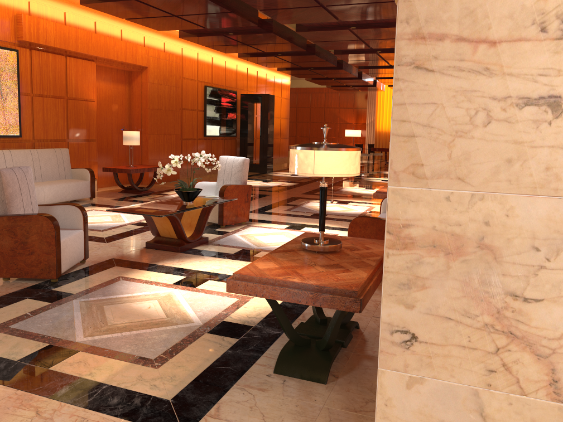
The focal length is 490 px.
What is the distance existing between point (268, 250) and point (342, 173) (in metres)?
2.88

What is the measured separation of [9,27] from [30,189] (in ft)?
16.0

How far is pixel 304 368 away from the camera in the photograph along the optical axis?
2.80 meters

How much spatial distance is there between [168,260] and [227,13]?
4.81 meters

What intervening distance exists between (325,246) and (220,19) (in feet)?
22.0

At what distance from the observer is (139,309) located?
3.75m

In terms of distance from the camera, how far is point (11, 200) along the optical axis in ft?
14.2

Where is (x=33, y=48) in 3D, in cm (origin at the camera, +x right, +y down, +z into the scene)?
(-431, -283, 848)

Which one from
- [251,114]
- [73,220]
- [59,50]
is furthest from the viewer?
[251,114]

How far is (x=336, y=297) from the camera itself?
242cm

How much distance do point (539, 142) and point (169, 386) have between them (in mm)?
2155

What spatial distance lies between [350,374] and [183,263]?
2606 millimetres

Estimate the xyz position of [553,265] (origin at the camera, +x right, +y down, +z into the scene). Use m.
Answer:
(0.77, 0.15, 1.40)

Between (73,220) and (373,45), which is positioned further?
(373,45)

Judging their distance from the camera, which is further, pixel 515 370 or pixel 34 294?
pixel 34 294

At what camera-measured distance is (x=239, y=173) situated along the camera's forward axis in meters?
7.14

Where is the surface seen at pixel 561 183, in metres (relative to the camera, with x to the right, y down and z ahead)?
(0.77, -0.08, 1.37)

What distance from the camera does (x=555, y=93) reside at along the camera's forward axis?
1340 mm

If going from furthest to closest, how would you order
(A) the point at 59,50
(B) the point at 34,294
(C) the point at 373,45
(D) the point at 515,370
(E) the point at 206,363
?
(C) the point at 373,45, (A) the point at 59,50, (B) the point at 34,294, (E) the point at 206,363, (D) the point at 515,370

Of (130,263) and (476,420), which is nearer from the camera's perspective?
(476,420)

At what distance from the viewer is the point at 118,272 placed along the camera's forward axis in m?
4.66

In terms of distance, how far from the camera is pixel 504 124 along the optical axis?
4.58 ft

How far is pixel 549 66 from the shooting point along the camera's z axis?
134 centimetres
